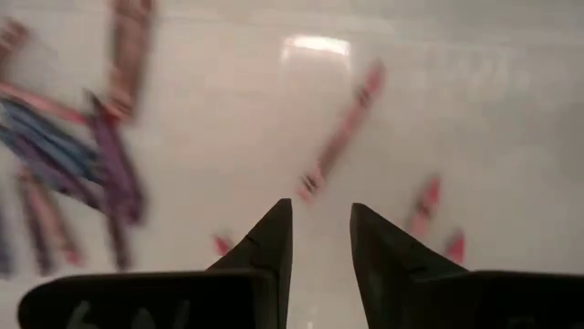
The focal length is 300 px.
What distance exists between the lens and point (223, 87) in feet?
0.645

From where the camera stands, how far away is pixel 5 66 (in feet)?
0.795

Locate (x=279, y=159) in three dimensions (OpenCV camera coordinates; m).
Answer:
(-0.009, -0.004, 0.189)

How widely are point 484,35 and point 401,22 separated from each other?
43mm

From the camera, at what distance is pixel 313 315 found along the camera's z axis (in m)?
0.188

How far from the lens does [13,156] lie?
24.6 centimetres

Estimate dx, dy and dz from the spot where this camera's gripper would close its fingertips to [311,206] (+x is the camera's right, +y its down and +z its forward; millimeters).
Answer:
(1, 7, 76)

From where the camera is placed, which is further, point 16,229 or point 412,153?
point 16,229

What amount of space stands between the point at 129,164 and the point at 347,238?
6.41 inches

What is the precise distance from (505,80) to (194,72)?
185 mm

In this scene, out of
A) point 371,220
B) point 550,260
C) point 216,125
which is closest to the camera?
point 371,220

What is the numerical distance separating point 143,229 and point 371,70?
0.193m

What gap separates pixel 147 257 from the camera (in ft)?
0.715

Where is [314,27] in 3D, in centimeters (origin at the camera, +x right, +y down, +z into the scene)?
(1.3, -8.3, 17.8)

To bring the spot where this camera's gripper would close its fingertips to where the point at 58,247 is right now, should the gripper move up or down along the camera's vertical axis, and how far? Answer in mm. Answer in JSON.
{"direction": "down", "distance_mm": 48}

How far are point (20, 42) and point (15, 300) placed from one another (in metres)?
0.220

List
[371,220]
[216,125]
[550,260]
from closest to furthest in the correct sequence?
[371,220]
[550,260]
[216,125]

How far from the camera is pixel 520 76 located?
149 mm

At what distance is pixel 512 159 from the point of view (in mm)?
153

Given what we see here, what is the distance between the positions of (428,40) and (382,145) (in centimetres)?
6.2

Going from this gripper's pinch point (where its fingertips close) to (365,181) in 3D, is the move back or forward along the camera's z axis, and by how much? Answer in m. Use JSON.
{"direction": "forward", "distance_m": 0.066}

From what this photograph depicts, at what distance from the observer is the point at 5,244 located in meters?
0.255

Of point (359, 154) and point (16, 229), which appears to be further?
point (16, 229)

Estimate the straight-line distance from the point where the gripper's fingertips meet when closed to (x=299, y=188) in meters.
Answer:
0.078

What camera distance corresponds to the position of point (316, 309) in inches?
7.38

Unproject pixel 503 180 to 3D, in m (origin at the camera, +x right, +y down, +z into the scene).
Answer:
(0.111, 0.008, 0.155)

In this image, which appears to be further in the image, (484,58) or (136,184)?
(136,184)
